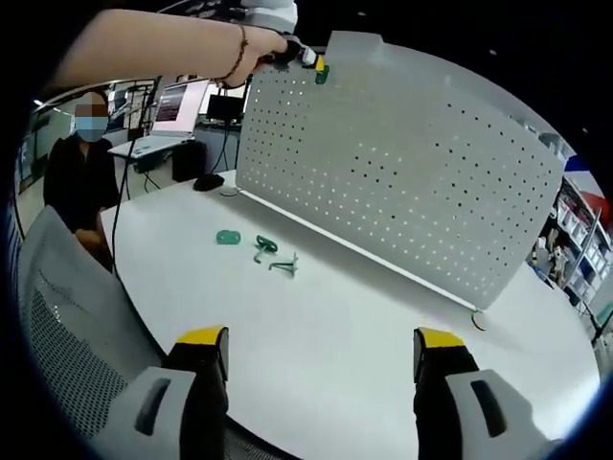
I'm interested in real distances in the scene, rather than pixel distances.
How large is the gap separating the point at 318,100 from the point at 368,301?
38.2cm

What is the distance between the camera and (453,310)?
1.037ft

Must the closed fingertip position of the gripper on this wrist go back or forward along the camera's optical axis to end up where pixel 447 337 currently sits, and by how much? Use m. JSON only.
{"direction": "back", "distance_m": 0.048}

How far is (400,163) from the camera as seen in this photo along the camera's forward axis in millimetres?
314

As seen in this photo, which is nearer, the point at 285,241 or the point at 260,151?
the point at 285,241

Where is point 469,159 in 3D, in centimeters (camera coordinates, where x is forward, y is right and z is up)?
(24.9, 25.0, 12.5)

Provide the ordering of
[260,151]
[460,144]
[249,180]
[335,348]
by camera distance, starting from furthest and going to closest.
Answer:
[249,180] → [260,151] → [460,144] → [335,348]

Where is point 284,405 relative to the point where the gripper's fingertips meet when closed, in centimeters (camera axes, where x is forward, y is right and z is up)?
(1.9, -4.5, -11.5)

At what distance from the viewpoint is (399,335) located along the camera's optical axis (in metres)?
0.253

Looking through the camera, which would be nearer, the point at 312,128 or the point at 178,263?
the point at 178,263

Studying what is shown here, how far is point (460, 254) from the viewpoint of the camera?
312 mm

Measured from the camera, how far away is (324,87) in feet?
1.047

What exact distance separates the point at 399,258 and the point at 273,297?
254 mm

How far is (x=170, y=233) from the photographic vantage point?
0.313 m

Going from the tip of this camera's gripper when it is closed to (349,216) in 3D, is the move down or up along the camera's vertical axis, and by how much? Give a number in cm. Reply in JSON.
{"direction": "up", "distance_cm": 9.4}

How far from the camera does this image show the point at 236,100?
7.328 feet

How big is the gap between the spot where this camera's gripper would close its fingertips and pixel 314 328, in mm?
132

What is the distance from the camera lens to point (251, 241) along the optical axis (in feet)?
1.187

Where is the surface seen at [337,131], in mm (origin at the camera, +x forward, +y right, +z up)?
(346, 36, 195)

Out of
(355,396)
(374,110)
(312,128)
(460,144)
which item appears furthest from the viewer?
(312,128)

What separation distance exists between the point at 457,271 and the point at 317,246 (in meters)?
0.288

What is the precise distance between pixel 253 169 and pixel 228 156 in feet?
6.743

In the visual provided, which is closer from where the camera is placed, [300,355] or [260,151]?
[300,355]

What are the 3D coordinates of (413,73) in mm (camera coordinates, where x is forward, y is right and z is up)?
(234, 162, 277)

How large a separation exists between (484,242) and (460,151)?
0.556 ft

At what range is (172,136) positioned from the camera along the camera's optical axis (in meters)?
0.566

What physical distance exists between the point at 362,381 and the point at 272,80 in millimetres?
579
